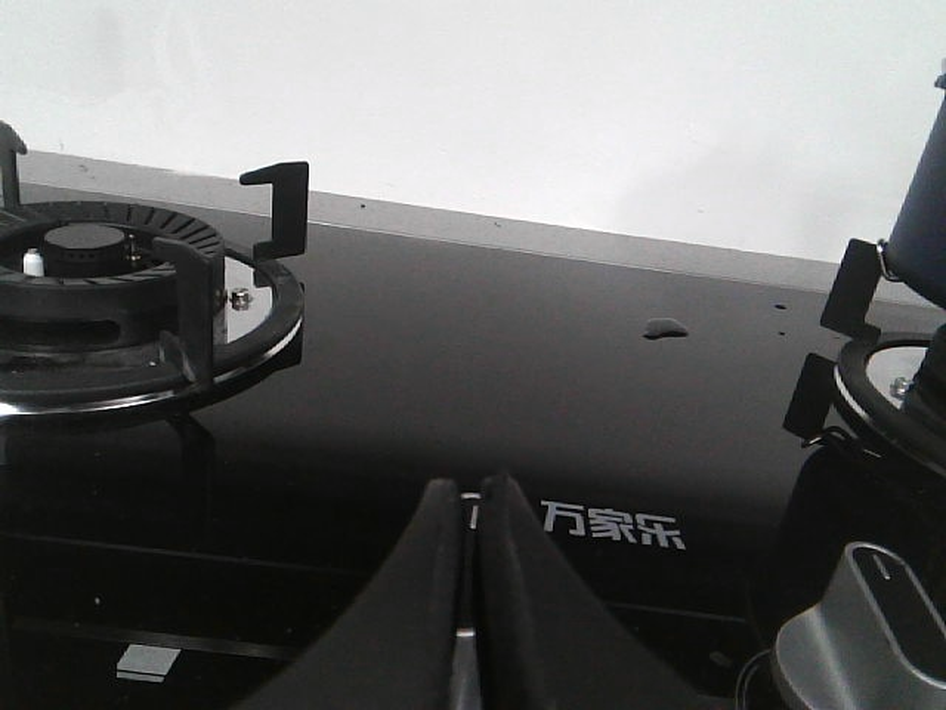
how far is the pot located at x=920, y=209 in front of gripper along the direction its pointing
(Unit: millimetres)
207 mm

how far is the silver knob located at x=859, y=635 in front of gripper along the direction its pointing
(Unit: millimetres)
49 mm

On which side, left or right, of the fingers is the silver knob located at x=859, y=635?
right

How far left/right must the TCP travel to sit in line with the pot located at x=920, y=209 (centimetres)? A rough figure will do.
right: 19 cm

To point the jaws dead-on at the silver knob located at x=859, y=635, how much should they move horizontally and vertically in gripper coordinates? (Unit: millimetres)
right: 99 mm and down: 68 mm

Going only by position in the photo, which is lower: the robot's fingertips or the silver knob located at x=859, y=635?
the silver knob located at x=859, y=635

